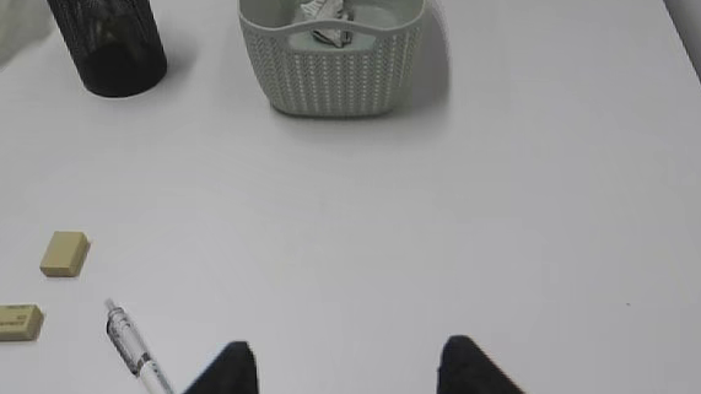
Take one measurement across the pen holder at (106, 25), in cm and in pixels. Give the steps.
Physical span ≈ 7.3 cm
Opposite edges: (69, 48), (153, 20)
Span in pixels = sqrt((153 - 69)^2 + (48 - 20)^2) = 89 px
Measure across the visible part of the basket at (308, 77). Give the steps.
Physical span ≈ 13.2 cm
Opposite edges: (248, 52), (415, 52)
Span in pixels = 415 - 248 = 167 px
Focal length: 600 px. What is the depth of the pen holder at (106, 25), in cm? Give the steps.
Depth = focal length * physical span / span in pixels = 600 * 7.3 / 89 = 49.2 cm
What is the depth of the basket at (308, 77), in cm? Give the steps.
Depth = focal length * physical span / span in pixels = 600 * 13.2 / 167 = 47.4 cm
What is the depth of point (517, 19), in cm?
60.4
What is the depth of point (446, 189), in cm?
46.6
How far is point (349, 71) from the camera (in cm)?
47.2
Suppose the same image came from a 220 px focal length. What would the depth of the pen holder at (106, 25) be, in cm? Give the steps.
Depth = focal length * physical span / span in pixels = 220 * 7.3 / 89 = 18.0 cm
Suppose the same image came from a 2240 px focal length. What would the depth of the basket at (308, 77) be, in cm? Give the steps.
Depth = focal length * physical span / span in pixels = 2240 * 13.2 / 167 = 177.1 cm
